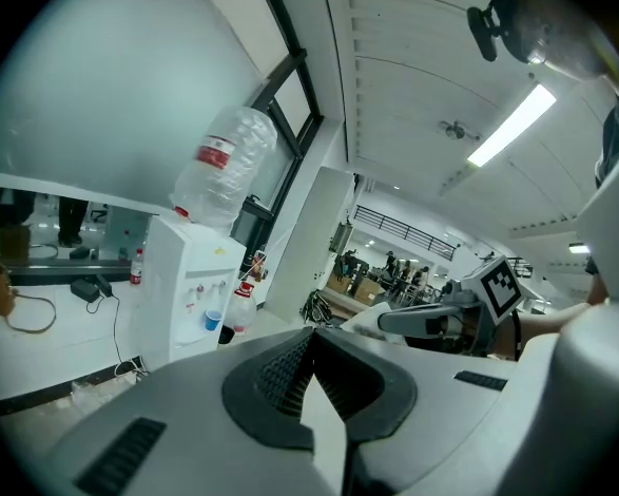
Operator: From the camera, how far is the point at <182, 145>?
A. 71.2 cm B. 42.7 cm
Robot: A.
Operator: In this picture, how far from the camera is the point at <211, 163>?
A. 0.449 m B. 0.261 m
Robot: A.
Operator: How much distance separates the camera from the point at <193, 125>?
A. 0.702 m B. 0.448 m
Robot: A.
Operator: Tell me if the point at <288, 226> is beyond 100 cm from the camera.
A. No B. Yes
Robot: B.
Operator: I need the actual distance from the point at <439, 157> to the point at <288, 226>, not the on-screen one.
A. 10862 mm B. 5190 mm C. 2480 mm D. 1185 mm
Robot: C.
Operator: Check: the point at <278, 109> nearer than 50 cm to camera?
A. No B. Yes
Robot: A.
